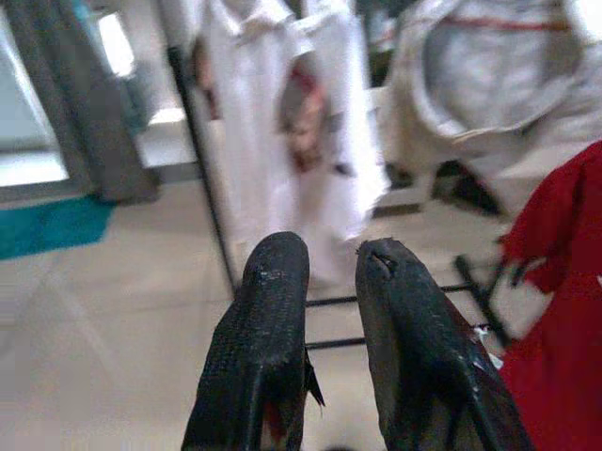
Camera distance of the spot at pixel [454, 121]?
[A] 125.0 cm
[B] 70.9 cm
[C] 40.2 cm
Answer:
B
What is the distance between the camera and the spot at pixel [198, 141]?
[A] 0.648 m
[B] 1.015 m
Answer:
A
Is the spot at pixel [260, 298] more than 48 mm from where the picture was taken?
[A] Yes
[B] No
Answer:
A
